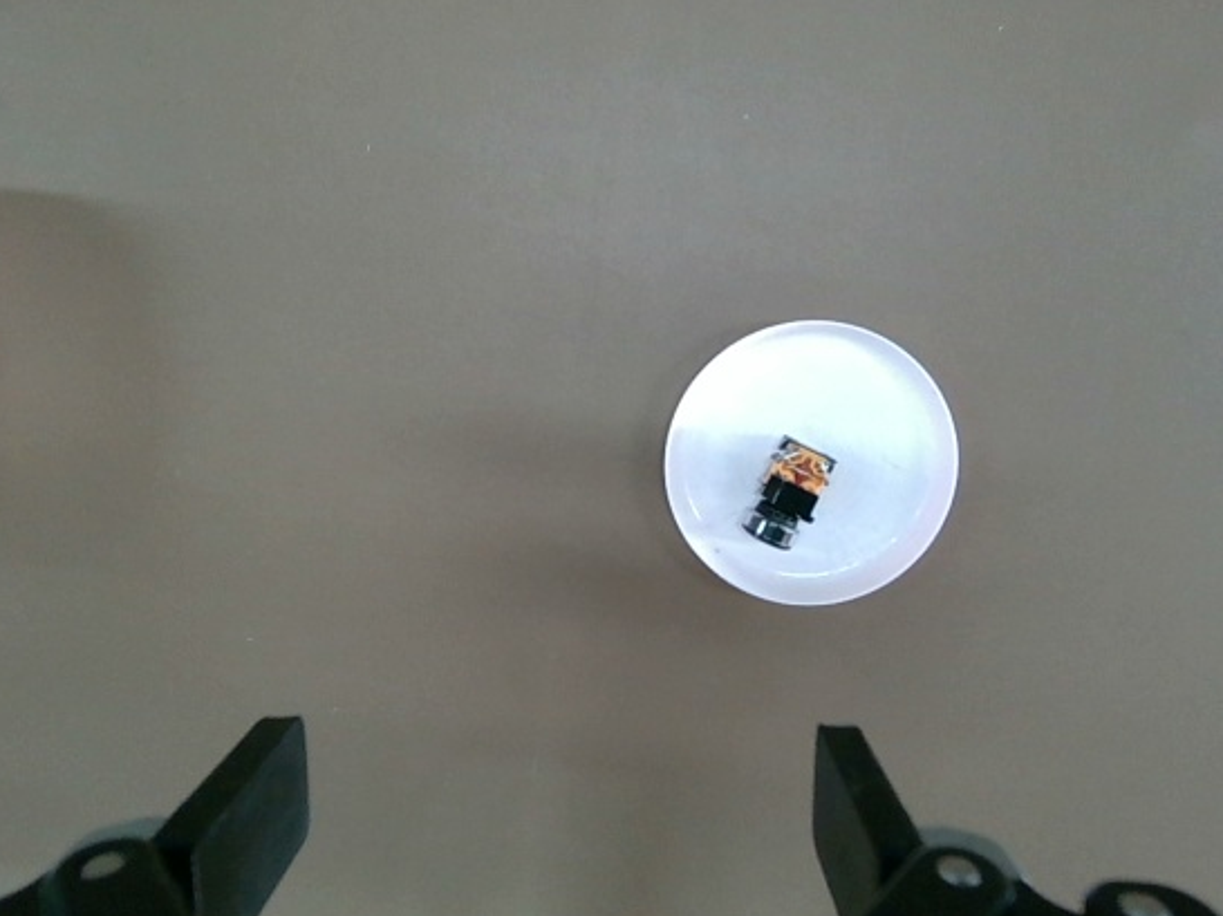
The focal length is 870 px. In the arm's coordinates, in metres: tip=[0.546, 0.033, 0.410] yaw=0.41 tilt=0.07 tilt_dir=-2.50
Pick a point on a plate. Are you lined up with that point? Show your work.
Plate: at (890, 415)
Spot straight below the gripper: (648, 435)
Offset right in the image ≈ 0.155 m
Offset up in the image ≈ 0.013 m
Image right, in the arm's axes = (cos(yaw), sin(yaw)) = (cos(0.41), sin(0.41)) = (0.917, 0.399)
Image up, in the arm's axes = (-sin(yaw), cos(yaw)) = (-0.399, 0.917)
Move = offset right × image right + offset up × image up = 0.155 × (0.917, 0.399) + 0.013 × (-0.399, 0.917) = (0.137, 0.074) m
New position = tip + move = (0.546, 0.033) + (0.137, 0.074) = (0.683, 0.107) m
Length of the move = √(0.137² + 0.074²) = 0.156 m
Lined up (within 0.02 m)? 0.156 ≥ 0.02, so no
